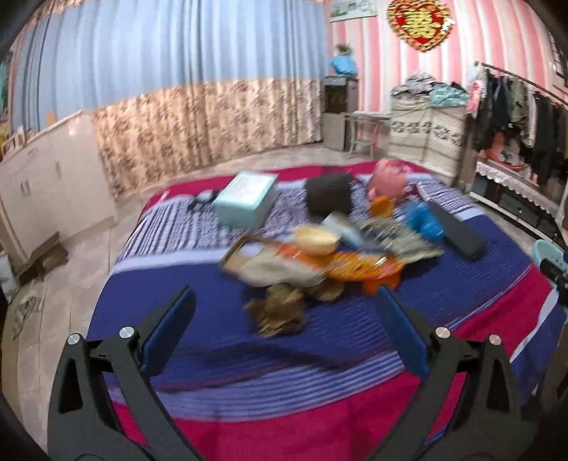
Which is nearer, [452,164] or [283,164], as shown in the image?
[452,164]

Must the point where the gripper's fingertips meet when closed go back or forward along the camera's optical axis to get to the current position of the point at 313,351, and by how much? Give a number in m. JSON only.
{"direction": "forward", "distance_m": 0.033}

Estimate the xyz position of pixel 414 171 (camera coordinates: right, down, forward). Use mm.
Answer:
(337, -139, 482)

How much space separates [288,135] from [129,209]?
2.080m

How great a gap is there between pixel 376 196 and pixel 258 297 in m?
0.282

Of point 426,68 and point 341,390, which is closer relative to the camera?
point 341,390

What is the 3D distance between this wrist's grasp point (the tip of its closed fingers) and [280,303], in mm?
56

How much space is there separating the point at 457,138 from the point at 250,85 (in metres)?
2.197

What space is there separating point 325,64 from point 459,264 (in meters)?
3.198

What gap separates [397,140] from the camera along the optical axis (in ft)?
6.136

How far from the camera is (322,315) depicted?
205 mm

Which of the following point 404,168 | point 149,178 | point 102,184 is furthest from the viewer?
point 149,178

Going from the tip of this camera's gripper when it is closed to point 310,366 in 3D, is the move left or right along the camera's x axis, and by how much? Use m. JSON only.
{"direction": "right", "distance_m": 0.023}

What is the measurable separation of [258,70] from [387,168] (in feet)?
7.933

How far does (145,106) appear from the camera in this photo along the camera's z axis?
5.021ft

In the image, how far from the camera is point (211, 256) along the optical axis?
0.904ft

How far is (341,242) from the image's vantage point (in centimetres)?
30.0

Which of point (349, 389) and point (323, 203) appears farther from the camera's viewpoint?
point (323, 203)

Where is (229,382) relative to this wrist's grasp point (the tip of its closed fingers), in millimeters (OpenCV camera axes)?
(-45, 96, 14)

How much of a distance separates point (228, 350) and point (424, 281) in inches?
9.31

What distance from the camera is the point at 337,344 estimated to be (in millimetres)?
175

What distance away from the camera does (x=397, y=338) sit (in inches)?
2.99

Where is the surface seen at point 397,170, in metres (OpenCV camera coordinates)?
(0.212, -0.103, 0.363)

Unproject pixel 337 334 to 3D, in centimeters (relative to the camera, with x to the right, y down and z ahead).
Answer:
(5.0, 10.2, 18.3)

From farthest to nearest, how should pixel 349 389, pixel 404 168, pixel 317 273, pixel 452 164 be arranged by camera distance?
pixel 452 164 > pixel 404 168 > pixel 317 273 > pixel 349 389

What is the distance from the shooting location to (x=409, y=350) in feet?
0.211

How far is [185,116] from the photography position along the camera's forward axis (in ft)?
6.033
